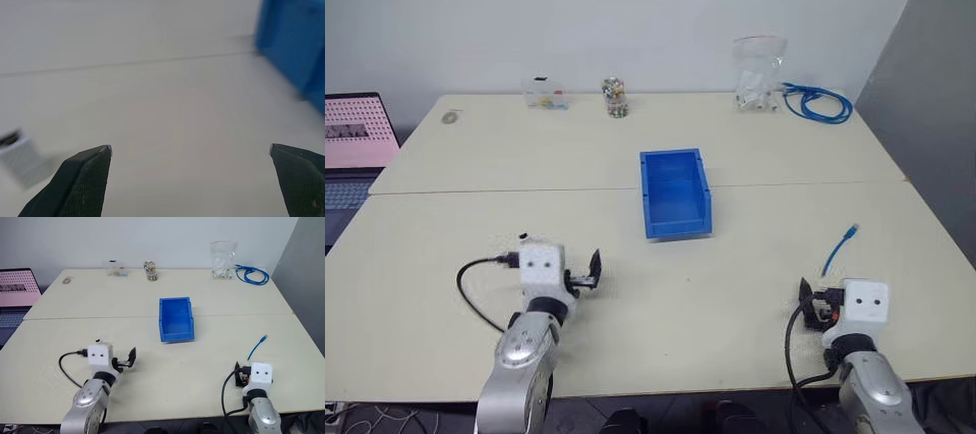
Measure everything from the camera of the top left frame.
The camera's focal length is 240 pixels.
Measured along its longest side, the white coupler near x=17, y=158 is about 3.9cm.
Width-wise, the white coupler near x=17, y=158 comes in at 2.1cm.
